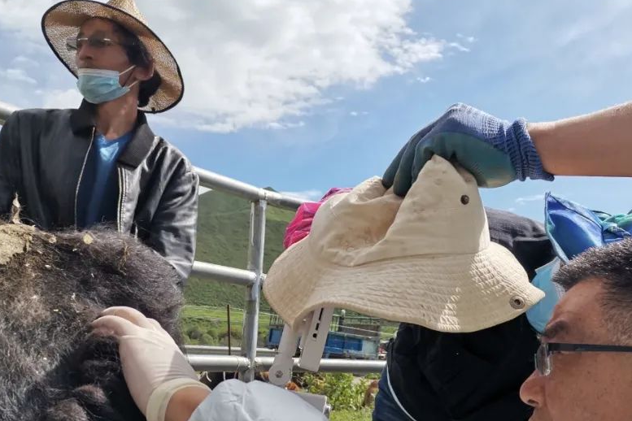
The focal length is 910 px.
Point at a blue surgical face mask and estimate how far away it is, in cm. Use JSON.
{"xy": [547, 298], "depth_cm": 106.7}
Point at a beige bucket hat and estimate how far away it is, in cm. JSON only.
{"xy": [403, 259], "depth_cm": 83.7}
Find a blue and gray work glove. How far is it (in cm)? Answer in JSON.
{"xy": [469, 149], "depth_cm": 90.8}
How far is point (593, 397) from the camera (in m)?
0.875
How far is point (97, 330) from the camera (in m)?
0.743
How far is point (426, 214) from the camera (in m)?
0.856
